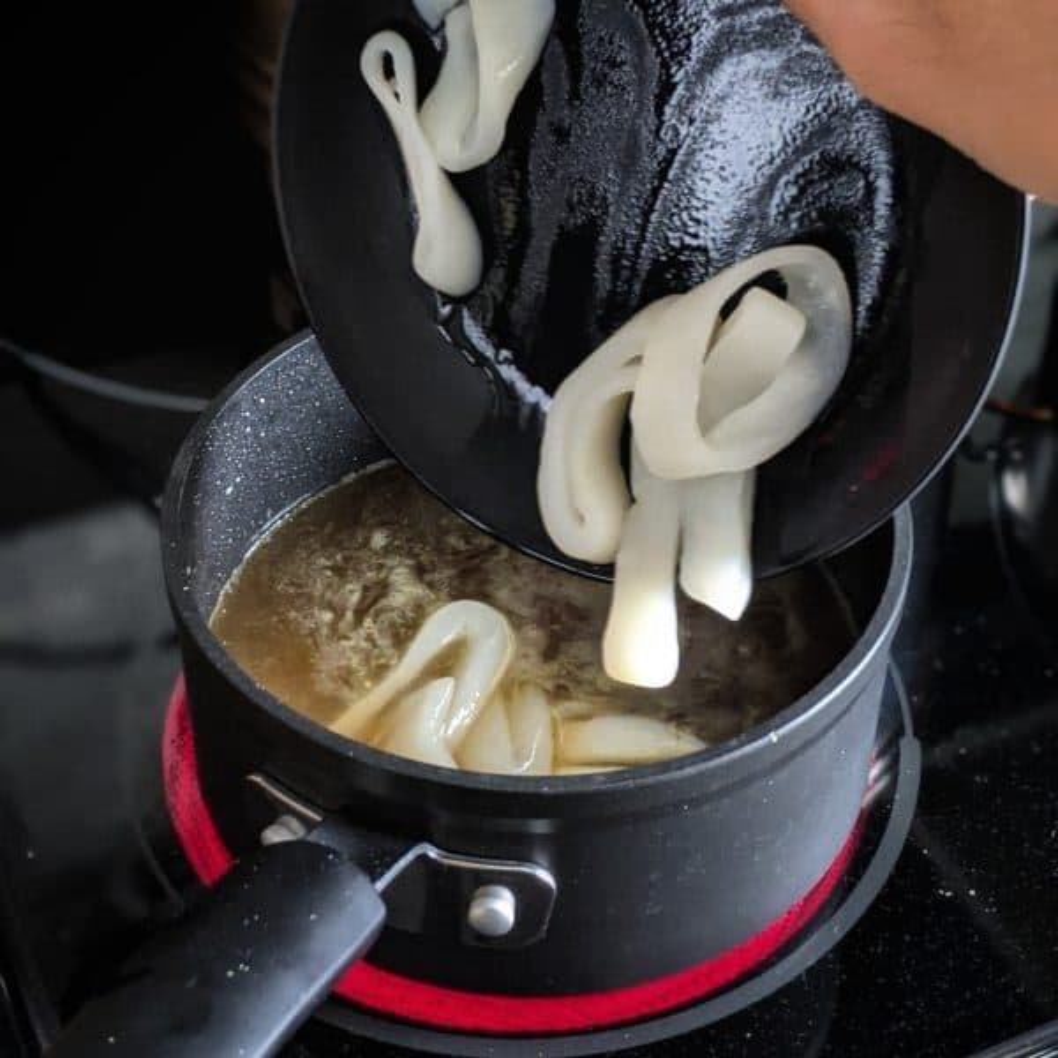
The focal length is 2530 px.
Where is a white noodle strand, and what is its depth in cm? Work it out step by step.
Pixel: (424, 175)
Edges: (378, 34), (462, 295)
Size in the image = √((462 - 378)² + (295 - 34)²) = 274 px
Actual size ≈ 6.0 cm
Distance = focal length × actual size / size in the image = 2530 × 6.0 / 274 = 55.4 cm
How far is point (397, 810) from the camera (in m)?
0.485
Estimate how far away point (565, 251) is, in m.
0.574
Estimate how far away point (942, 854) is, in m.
0.576
